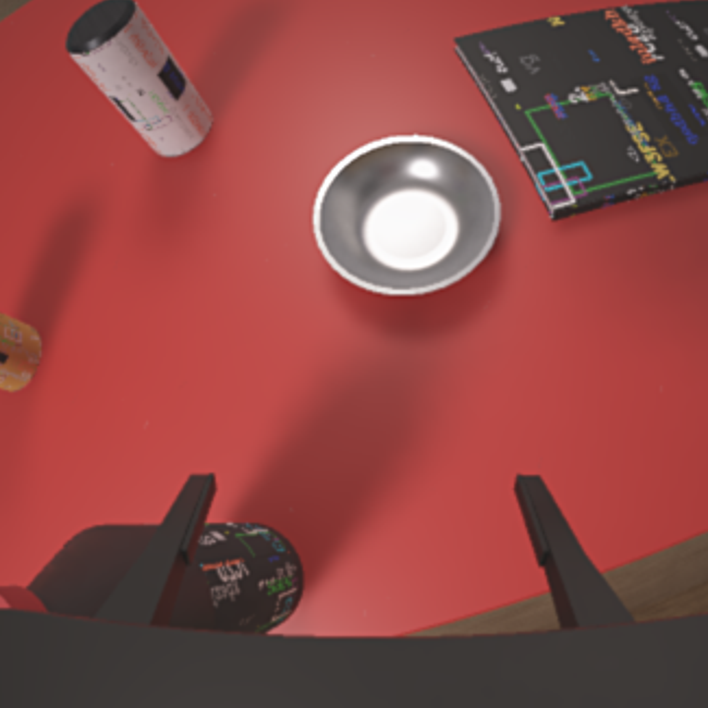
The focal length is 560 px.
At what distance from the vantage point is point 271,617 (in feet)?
0.82

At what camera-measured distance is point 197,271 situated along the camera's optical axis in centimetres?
37.2

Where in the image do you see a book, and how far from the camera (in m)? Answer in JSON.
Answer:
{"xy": [635, 101], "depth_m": 0.334}

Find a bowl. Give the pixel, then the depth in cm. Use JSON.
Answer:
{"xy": [406, 216], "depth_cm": 34.7}

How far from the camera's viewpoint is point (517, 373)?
12.22 inches

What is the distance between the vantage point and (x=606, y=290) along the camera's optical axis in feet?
1.03

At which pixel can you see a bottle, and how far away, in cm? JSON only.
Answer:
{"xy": [210, 593], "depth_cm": 18.7}

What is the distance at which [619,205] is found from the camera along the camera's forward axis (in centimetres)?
32.7

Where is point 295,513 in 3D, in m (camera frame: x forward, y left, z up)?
(0.312, 0.034, -0.092)

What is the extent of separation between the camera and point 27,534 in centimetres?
34.5

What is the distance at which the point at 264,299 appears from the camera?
0.35 metres

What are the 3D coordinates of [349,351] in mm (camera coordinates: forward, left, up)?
(333, 3, 1)

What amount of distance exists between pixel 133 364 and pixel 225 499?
0.12 meters

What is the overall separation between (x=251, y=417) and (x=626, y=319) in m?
0.23

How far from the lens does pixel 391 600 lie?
11.34 inches
